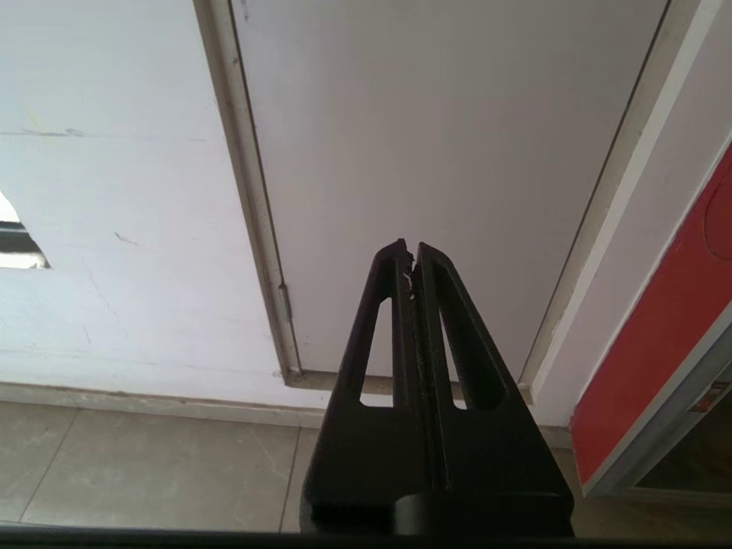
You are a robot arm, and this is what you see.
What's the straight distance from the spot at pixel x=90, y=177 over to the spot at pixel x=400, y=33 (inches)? 19.8in.
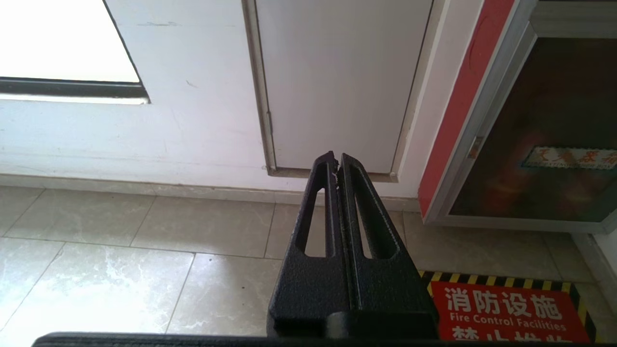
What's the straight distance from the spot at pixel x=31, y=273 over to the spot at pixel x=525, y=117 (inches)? 72.2in.
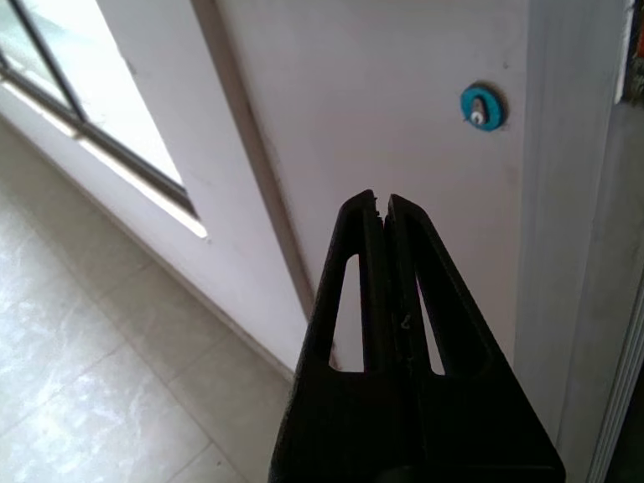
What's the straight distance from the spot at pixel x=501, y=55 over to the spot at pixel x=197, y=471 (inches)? 59.1in.
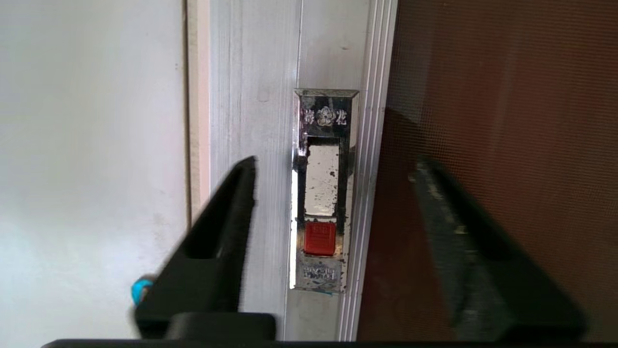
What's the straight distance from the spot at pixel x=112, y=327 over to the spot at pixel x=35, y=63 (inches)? 13.8in.
